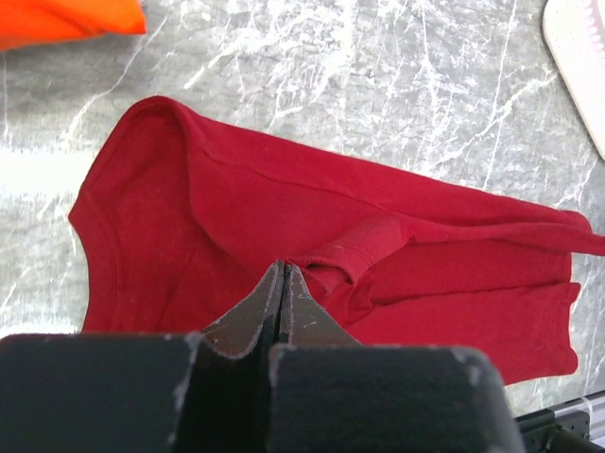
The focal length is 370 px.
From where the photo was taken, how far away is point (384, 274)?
400mm

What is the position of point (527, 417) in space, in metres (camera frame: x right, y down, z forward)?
(0.326, 0.272, 0.527)

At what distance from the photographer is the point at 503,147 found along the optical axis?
19.55 inches

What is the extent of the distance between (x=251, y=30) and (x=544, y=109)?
1.490ft

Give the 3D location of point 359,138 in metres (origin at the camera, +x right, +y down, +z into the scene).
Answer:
(0.062, -0.096, 0.389)

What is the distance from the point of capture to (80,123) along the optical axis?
27.4 centimetres

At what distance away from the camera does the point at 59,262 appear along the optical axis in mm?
269

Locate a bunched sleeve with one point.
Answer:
(354,249)

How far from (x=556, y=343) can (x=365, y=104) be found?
46.2 centimetres

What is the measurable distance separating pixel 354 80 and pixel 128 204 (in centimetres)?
25.4

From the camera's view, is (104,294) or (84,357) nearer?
(84,357)

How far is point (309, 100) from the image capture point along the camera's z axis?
1.186ft

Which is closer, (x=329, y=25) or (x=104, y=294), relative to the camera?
(x=104, y=294)

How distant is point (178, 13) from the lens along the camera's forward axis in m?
0.305

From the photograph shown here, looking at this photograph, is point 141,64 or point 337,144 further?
point 337,144

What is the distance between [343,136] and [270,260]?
15.4cm

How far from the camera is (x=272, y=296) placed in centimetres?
10.7

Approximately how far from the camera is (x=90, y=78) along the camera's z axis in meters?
0.277
